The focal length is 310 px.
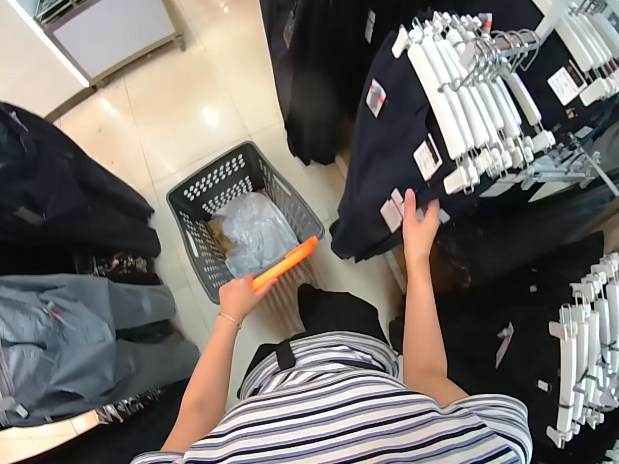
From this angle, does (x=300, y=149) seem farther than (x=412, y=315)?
Yes

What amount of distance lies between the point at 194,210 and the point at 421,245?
99.6cm

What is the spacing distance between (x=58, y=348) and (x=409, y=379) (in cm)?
73.3

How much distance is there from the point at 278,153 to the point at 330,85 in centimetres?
72.7

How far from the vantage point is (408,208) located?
50.6 cm

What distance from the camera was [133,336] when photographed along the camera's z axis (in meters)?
1.107

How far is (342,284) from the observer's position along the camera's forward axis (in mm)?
1475

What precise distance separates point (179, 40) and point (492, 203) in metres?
2.151

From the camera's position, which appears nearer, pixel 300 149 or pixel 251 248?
pixel 251 248

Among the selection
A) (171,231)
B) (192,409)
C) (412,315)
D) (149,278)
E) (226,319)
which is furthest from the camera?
(171,231)

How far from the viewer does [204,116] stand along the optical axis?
79.68 inches

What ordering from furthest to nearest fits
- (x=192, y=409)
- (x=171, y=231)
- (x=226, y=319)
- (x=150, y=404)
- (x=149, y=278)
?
1. (x=171, y=231)
2. (x=149, y=278)
3. (x=150, y=404)
4. (x=226, y=319)
5. (x=192, y=409)

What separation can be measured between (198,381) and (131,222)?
1.090 metres

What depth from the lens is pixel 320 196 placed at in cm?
160.7

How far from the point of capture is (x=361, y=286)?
1475mm

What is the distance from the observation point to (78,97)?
67.04 inches

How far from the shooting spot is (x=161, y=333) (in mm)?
1329

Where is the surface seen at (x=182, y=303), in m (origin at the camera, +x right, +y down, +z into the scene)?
(-0.638, 0.375, 1.465)

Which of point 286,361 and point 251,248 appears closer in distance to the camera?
point 286,361

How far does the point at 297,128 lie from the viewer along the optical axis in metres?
1.312

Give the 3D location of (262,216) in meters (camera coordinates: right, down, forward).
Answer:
(-0.213, -0.070, 1.405)

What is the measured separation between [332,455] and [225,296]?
442 mm

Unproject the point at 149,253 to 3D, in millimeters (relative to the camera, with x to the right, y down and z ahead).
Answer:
(-786, 113, 1395)
